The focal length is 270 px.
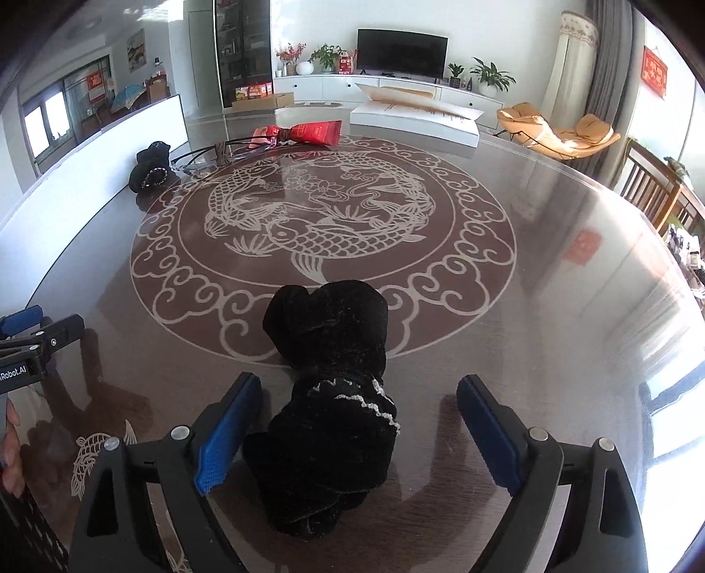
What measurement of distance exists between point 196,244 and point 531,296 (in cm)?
25.2

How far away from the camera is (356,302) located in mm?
103

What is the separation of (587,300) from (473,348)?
130 millimetres

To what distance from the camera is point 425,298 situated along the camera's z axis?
157 mm

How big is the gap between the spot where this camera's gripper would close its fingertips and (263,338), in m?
0.054

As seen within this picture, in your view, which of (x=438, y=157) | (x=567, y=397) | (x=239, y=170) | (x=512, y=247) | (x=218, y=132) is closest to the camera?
(x=567, y=397)

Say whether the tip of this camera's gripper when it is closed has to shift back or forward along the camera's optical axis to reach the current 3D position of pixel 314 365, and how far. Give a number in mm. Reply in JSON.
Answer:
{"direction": "back", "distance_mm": 31}

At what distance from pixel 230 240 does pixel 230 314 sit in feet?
0.231

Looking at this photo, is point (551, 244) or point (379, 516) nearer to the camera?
point (379, 516)

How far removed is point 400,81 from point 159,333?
9.360 feet

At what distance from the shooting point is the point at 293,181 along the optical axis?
0.792 feet

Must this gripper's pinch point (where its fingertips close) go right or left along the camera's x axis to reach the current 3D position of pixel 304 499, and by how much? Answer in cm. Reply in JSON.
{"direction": "left", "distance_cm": 1.8}

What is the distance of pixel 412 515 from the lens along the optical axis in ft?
0.283

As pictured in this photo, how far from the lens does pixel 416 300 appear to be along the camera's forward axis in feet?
0.511

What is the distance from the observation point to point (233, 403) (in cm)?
8.8

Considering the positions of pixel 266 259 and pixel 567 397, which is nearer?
pixel 567 397

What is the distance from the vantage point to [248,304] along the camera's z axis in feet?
0.493

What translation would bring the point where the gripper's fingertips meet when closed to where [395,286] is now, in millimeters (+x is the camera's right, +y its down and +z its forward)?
(22, -46, 32)

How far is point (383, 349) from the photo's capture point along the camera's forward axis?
10.5cm

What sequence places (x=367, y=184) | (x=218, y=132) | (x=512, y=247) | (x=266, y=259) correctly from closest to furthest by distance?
(x=266, y=259)
(x=512, y=247)
(x=367, y=184)
(x=218, y=132)

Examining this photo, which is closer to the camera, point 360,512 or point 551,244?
point 360,512

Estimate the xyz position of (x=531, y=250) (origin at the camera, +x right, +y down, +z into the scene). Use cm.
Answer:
(14.9, -4.5, 19.4)

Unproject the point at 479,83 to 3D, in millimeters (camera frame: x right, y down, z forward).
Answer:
(1187, -2123, 1782)

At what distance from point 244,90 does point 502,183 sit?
126.40 inches

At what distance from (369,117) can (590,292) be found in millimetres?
388

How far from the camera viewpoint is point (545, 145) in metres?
1.275

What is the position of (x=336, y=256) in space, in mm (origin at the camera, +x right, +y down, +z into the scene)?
(-13, -30, 176)
